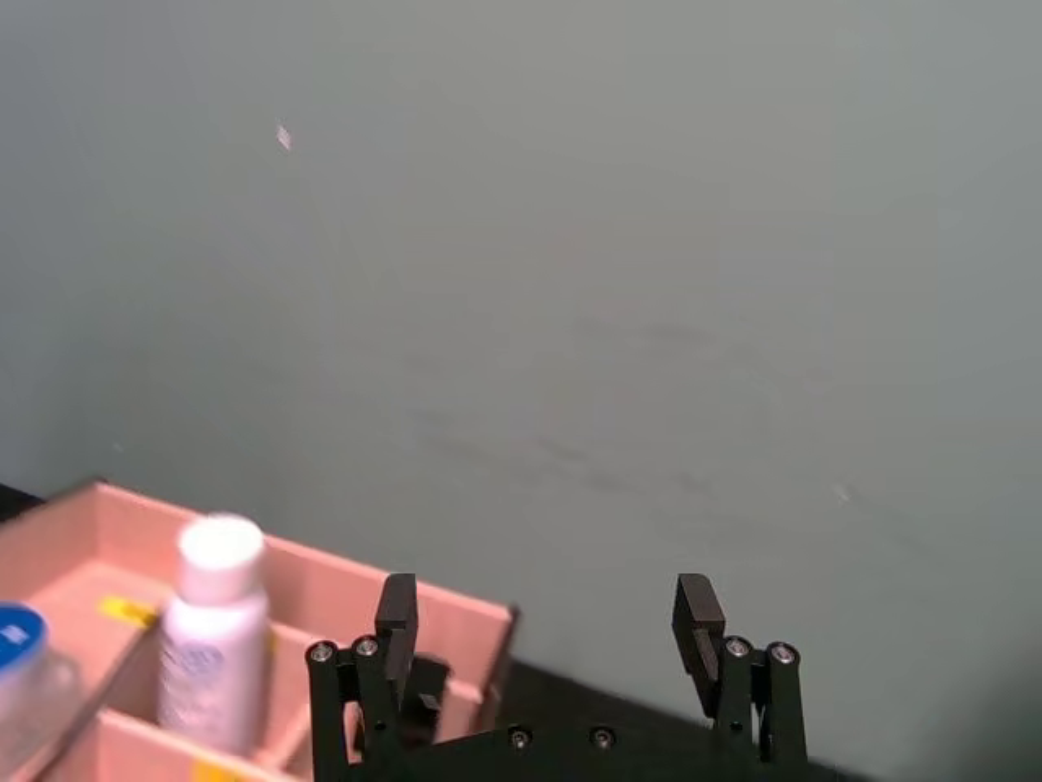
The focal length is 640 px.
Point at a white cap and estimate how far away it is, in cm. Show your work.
Pixel: (222, 544)
Opposite edges: (222, 514), (222, 603)
Apparent size = 603 - 514 = 89 px
Physical size: about 4.0 cm
Distance = focal length * physical size / apparent size = 640 * 4.0 / 89 = 28.8 cm
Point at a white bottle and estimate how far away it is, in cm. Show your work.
Pixel: (215, 623)
Opposite edges: (164, 631), (266, 637)
Apparent size = sqrt((266 - 164)^2 + (637 - 631)^2) = 102 px
Physical size: about 4.3 cm
Distance = focal length * physical size / apparent size = 640 * 4.3 / 102 = 27.0 cm
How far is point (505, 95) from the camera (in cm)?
42.8
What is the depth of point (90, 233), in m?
0.52
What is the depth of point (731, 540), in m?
0.47
